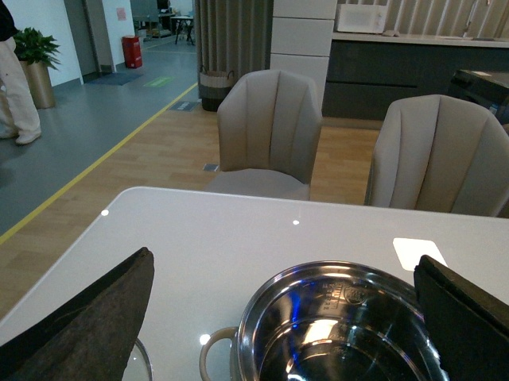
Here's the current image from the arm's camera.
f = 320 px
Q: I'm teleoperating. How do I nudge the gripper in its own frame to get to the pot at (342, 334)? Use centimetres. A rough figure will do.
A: 10 right, 29 down, 18 forward
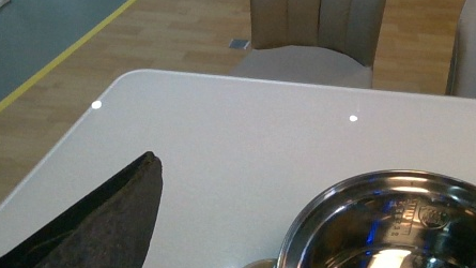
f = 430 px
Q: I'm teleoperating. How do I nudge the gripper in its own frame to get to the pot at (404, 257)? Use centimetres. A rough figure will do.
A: 9 right, 28 down, 19 forward
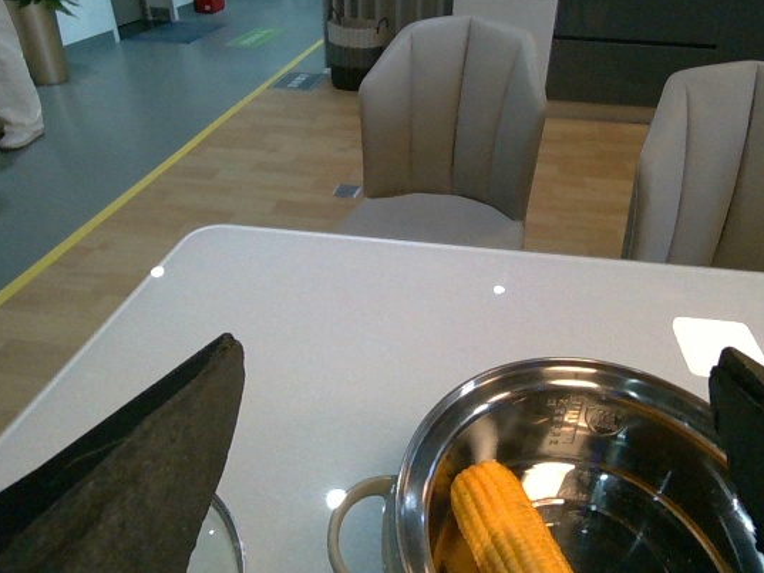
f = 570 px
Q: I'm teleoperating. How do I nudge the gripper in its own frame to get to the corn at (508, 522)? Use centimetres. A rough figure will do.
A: 4 right, 25 down, 13 forward
